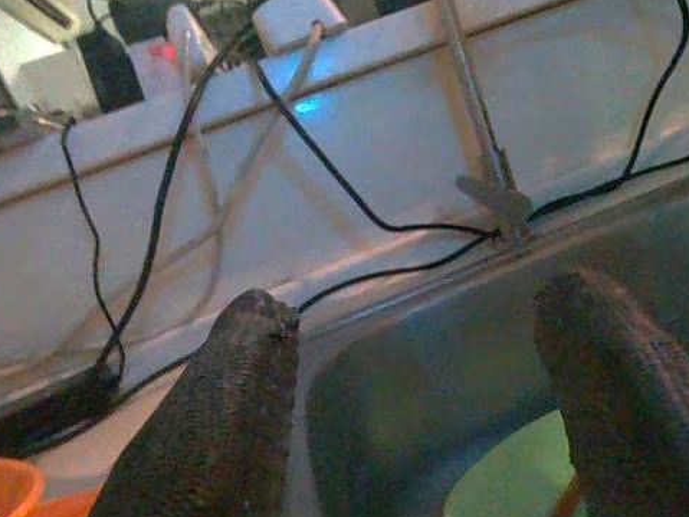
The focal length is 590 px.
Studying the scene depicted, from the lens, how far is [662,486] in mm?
62

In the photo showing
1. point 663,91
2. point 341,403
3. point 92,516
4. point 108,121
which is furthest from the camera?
point 663,91

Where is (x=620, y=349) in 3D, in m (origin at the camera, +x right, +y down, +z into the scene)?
(0.036, 0.012, 0.073)

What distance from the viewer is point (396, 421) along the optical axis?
18.43 inches

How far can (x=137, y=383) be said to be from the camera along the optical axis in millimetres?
532

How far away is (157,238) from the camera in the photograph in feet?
1.561

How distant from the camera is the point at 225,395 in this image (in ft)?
0.239

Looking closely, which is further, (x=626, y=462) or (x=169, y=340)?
(x=169, y=340)

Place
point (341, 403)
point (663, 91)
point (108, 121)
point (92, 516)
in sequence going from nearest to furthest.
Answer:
1. point (92, 516)
2. point (341, 403)
3. point (108, 121)
4. point (663, 91)

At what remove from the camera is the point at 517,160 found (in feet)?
1.911

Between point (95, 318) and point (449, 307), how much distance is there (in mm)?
319

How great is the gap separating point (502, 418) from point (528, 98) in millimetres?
314

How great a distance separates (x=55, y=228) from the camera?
51.6 cm

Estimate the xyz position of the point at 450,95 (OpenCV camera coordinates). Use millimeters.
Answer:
(102, -154, 547)

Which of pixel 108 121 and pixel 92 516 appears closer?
pixel 92 516

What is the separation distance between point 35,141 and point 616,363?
53.1cm

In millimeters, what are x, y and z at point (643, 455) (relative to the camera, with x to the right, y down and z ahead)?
(35, 23, 65)

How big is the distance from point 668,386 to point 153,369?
1.739ft

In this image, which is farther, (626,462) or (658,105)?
(658,105)

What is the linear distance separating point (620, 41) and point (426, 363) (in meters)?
0.385

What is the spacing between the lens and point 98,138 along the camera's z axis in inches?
19.93

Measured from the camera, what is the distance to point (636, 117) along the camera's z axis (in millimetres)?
589
